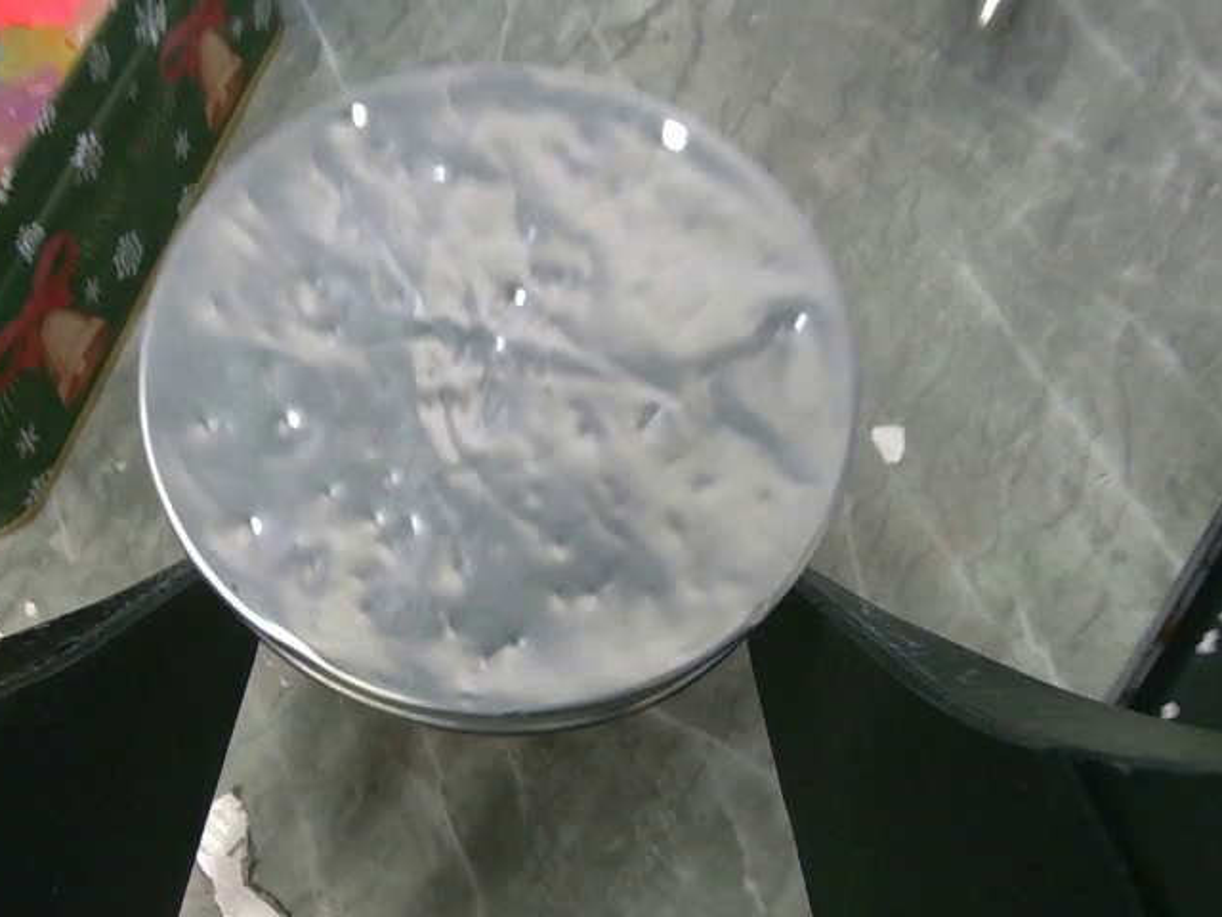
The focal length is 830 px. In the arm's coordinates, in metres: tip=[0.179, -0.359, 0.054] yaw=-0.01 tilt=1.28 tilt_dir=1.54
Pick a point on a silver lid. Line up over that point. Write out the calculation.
Silver lid: pixel (495, 373)
Going straight down, the gripper lands at: (502, 560)
Offset right in the image ≈ -0.004 m
Offset up in the image ≈ 0.005 m
Image right, in the arm's axes = (cos(yaw), sin(yaw)) = (cos(-0.01), sin(-0.01)) = (1.000, -0.010)
Image up, in the arm's axes = (-sin(yaw), cos(yaw)) = (0.010, 1.000)
Move = offset right × image right + offset up × image up = -0.004 × (1.000, -0.010) + 0.005 × (0.010, 1.000) = (-0.004, 0.005) m
New position = tip + move = (0.179, -0.359) + (-0.004, 0.005) = (0.175, -0.354) m
Length of the move = √((-0.004)² + 0.005²) = 0.006 m
Lined up to begin with (within 0.02 m)? 0.006 < 0.02, so yes
